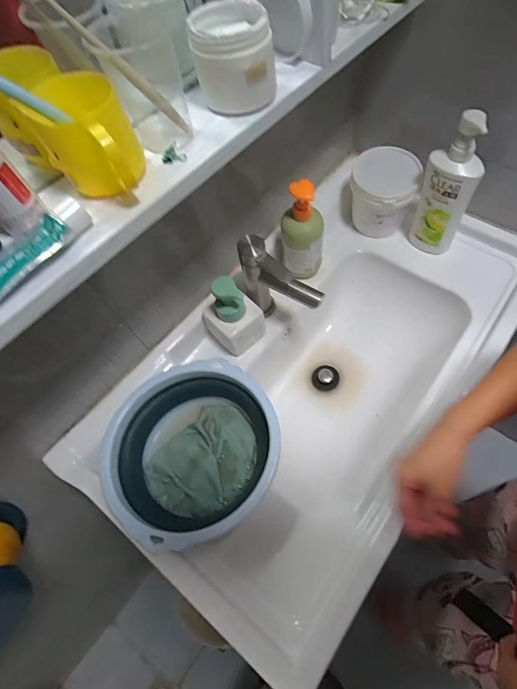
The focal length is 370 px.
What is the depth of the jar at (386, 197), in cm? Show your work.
Opposite edges: (385, 145), (385, 238)
Real size ≈ 18.0 cm
Size in the image = 238 − 145 = 93 px
Depth = focal length × real size / size in the image = 370 × 18.0 / 93 = 71.6 cm
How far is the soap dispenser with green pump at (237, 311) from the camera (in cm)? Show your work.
Opposite edges: (212, 282), (262, 337)
Real size ≈ 12.0 cm
Size in the image = √((262 − 212)² + (337 − 282)²) = 74 px
Depth = focal length × real size / size in the image = 370 × 12.0 / 74 = 60.0 cm
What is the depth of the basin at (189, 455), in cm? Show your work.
Opposite edges: (186, 363), (186, 549)
Real size ≈ 26.5 cm
Size in the image = 549 − 363 = 186 px
Depth = focal length × real size / size in the image = 370 × 26.5 / 186 = 52.7 cm
